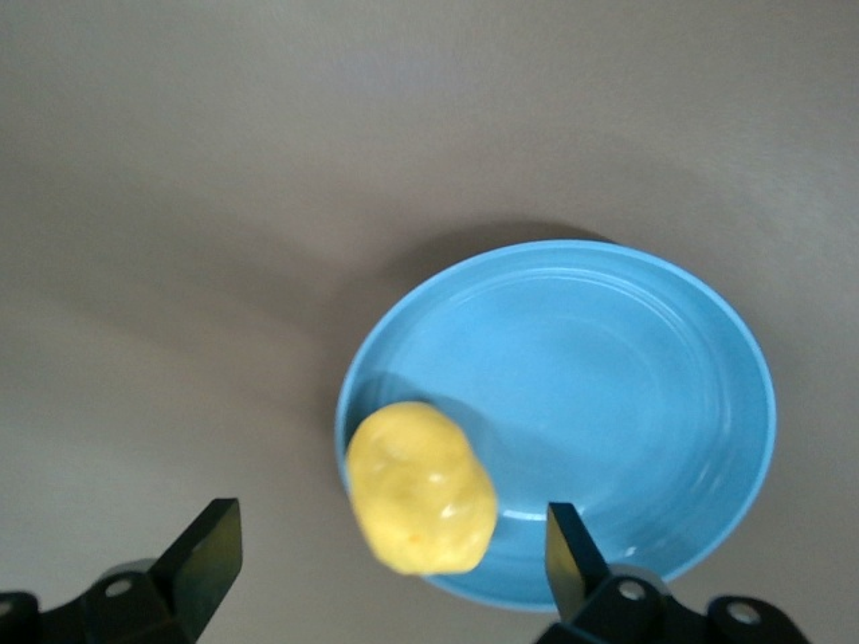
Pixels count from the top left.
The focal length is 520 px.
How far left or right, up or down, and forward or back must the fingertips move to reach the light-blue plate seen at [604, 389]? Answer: 9.4 cm right, then 1.8 cm up, then 8.6 cm forward
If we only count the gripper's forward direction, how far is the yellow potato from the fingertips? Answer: 5.1 cm
